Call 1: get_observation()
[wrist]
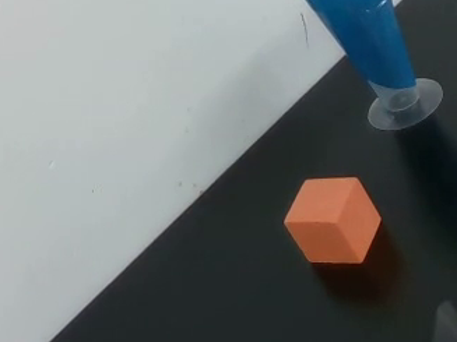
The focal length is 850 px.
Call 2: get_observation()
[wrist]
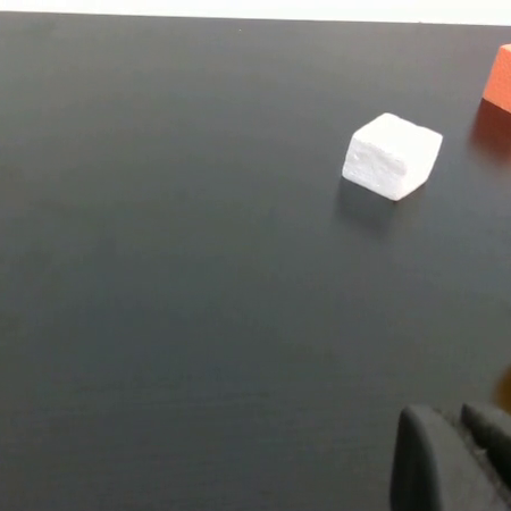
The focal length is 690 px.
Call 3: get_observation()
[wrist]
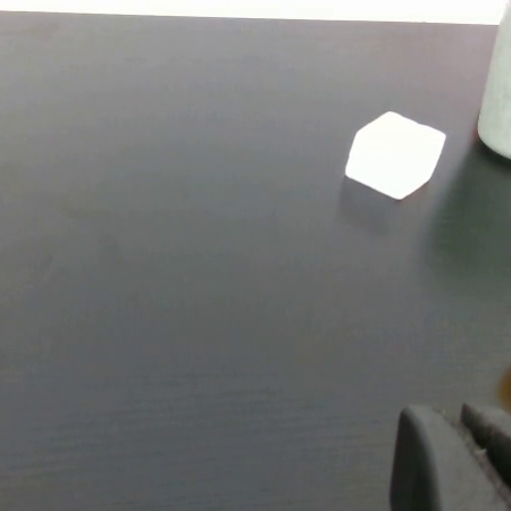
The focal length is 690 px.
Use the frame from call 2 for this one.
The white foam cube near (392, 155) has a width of 4.8 cm.
